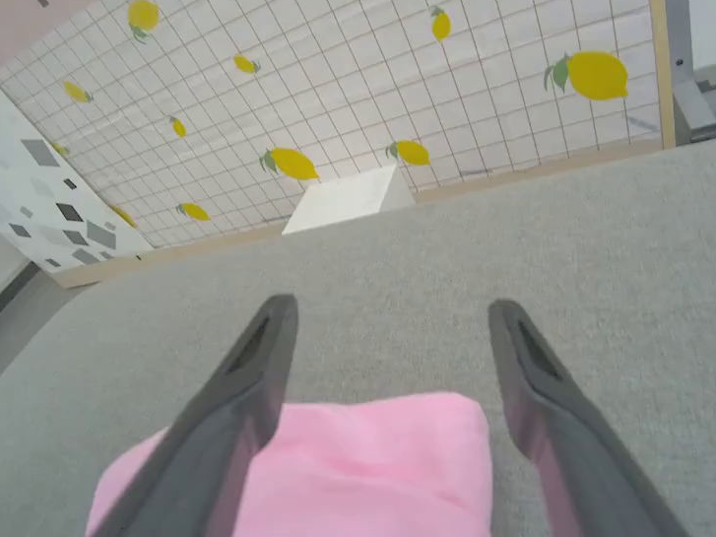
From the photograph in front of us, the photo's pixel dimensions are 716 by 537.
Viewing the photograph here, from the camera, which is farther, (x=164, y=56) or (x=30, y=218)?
(x=30, y=218)

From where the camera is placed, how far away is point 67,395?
43.2 cm

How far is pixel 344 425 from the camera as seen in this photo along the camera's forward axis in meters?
0.206

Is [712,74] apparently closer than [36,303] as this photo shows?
Yes

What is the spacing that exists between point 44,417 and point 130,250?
1.073 metres

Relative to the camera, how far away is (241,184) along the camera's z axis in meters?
1.106

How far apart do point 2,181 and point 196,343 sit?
4.224 ft

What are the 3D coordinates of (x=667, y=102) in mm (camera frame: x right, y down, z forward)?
(476, -254, 722)

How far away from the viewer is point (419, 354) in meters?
0.273

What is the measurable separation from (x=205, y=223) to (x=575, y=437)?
1242mm

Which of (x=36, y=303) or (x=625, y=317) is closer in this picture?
(x=625, y=317)

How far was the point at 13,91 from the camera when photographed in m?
1.082

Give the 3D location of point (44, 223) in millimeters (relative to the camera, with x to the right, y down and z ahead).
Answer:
(-902, -130, 1421)

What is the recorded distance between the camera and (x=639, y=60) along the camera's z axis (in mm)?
692

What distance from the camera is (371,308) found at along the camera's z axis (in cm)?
32.2

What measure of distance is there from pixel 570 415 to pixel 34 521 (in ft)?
1.257

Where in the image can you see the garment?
[346,506]

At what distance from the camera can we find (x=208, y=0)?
0.817m
